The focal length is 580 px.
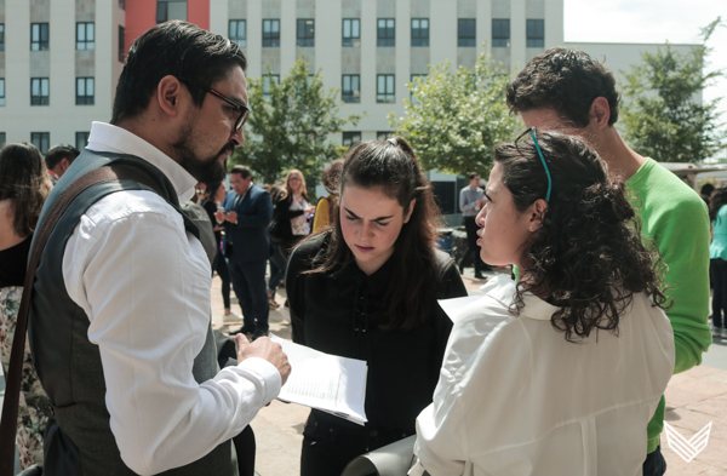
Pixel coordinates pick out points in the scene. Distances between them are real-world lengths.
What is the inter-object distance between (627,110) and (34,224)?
80.2 ft

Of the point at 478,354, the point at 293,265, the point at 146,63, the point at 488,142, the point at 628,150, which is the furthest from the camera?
the point at 488,142

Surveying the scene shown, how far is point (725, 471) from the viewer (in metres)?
3.51

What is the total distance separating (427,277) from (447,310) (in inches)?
24.2

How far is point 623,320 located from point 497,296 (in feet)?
1.04

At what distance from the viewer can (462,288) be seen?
90.2 inches

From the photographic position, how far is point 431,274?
2230 mm

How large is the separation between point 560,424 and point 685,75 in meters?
25.1

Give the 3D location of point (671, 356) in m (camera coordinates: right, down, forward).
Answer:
(0.77, 0.29, 1.44)

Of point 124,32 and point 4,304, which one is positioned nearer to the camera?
point 4,304

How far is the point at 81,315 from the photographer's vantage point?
4.29 ft

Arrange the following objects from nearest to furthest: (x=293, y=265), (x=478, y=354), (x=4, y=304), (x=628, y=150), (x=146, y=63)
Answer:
1. (x=478, y=354)
2. (x=146, y=63)
3. (x=628, y=150)
4. (x=293, y=265)
5. (x=4, y=304)

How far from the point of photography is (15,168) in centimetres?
348

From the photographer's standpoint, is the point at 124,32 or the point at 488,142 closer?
the point at 488,142

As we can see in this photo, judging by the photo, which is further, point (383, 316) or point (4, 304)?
point (4, 304)

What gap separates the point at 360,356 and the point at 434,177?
36020mm

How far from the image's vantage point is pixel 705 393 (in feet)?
16.5

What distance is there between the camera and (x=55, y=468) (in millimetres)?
1445

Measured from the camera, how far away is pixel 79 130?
121 ft

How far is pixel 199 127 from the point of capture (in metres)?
1.62

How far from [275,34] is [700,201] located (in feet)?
126

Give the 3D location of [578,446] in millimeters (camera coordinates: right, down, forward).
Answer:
(494, 479, 1335)

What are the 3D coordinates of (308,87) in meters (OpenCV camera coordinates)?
(-2.87, -7.82, 30.25)
